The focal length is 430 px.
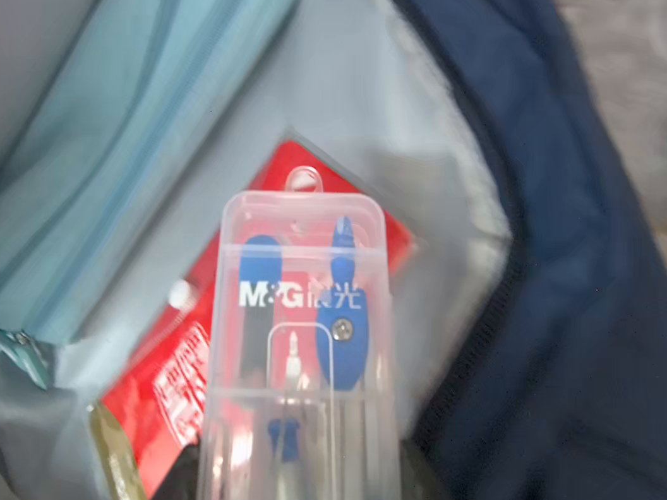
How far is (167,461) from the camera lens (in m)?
0.172

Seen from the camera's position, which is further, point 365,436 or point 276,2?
point 276,2

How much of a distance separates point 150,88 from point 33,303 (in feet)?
0.340

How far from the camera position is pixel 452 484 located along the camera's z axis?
108mm

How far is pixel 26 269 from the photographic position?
0.176 metres

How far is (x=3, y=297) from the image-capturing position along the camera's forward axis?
17.7cm

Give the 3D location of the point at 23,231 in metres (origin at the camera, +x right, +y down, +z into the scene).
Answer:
(-0.135, -0.008, 0.173)

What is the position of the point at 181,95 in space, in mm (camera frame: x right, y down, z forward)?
(-64, -60, 168)

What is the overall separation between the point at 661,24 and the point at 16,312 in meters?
0.288

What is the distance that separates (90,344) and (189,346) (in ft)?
0.186

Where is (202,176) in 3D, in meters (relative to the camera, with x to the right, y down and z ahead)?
(-0.058, -0.030, 0.180)

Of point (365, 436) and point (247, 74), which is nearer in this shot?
point (365, 436)

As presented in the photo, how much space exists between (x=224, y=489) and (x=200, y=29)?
0.511ft

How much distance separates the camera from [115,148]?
0.560 feet

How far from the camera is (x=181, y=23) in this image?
164 millimetres

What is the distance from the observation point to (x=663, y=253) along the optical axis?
151mm

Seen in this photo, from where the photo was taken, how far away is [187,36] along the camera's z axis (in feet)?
0.540

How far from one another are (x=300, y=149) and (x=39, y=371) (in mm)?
161

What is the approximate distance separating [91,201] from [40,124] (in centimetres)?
4.1

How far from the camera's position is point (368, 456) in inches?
3.14
